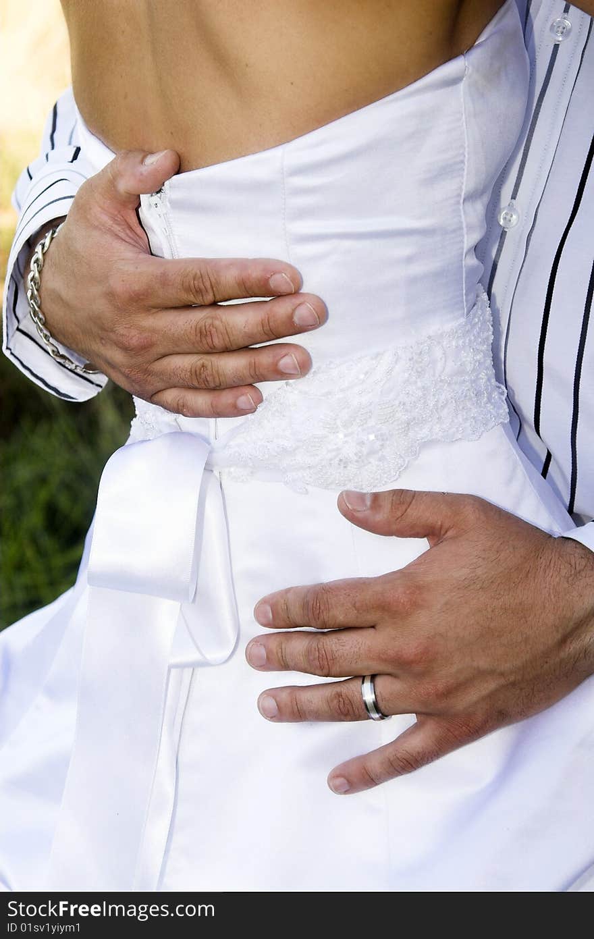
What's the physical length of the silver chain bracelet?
0.08 m.

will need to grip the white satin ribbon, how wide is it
0.07 m.

